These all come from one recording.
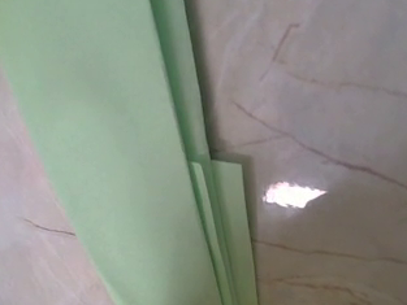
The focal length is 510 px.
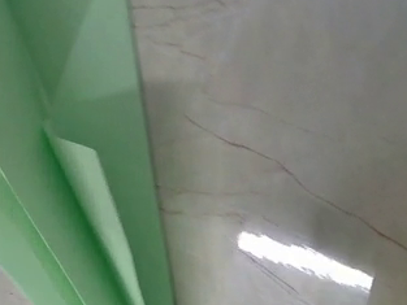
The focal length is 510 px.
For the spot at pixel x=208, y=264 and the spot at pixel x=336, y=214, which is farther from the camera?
spot at pixel x=208, y=264
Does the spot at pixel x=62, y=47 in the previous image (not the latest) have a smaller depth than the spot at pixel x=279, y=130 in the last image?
Yes
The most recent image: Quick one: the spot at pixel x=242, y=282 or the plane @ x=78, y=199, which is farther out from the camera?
plane @ x=78, y=199
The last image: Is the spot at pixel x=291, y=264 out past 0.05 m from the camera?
Yes
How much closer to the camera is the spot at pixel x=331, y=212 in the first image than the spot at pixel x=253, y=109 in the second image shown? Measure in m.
0.050
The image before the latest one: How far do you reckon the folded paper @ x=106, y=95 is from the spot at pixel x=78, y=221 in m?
0.029
